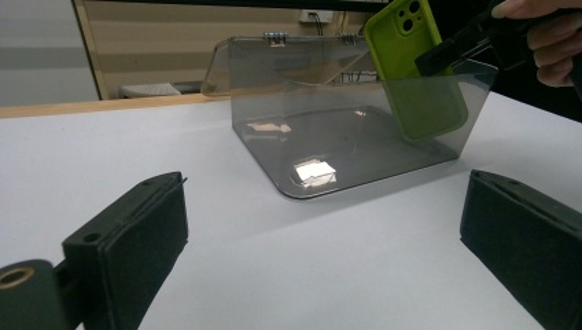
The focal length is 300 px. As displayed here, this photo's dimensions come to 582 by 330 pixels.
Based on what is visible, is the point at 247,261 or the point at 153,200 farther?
the point at 247,261

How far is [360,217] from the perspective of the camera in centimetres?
23.5

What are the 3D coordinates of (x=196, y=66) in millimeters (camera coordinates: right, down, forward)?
(-425, -444, 1340)

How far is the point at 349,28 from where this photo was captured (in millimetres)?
1548

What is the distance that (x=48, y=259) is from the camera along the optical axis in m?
0.180

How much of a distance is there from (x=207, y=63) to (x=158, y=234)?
1.403 metres

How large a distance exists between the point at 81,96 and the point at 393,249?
1366mm

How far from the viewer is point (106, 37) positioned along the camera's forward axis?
1134 millimetres

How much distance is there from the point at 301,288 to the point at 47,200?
0.662 ft

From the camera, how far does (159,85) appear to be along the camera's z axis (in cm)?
131.0

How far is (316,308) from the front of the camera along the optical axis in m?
0.167

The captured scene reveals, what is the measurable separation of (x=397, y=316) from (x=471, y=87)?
0.218 metres

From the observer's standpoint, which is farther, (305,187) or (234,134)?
(234,134)

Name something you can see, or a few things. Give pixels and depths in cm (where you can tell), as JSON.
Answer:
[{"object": "lime-green phone case", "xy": [411, 68], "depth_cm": 32.7}, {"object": "clear smoky plastic box", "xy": [328, 138]}]

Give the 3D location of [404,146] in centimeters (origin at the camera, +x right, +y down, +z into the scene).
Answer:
(10.4, -1.7, 27.3)

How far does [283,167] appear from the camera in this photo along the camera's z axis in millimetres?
237

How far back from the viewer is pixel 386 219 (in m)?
0.236

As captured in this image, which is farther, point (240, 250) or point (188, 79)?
point (188, 79)
